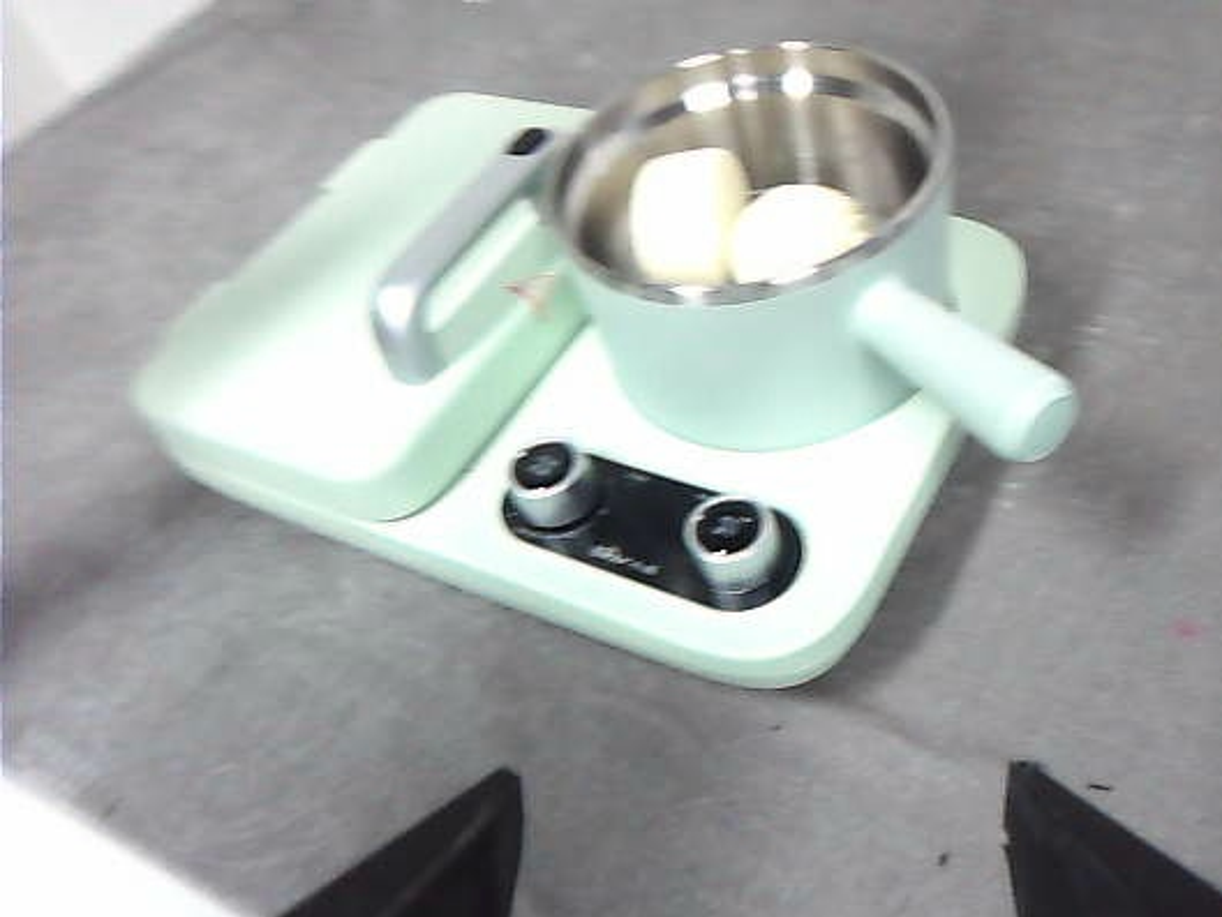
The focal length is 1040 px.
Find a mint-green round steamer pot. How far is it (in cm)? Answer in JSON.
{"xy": [798, 359], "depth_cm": 38.4}
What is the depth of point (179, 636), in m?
0.492
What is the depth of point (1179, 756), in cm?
37.6
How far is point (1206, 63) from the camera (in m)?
0.623
